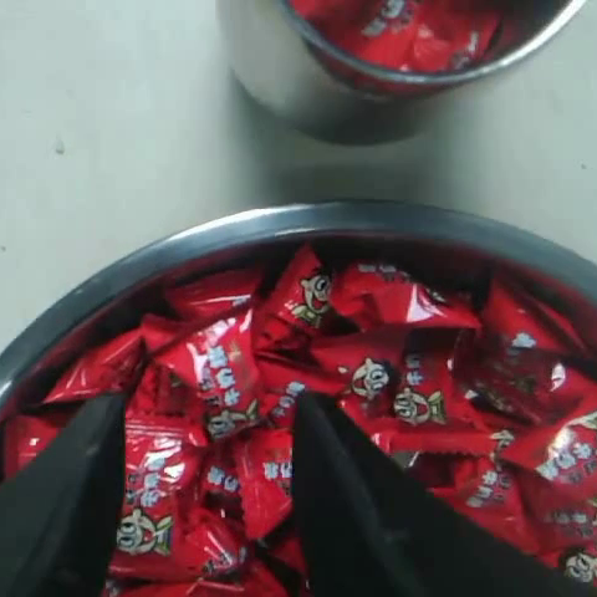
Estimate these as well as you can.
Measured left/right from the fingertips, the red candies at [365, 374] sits 0.042 metres right.
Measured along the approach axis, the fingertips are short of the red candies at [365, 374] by 0.045 metres.
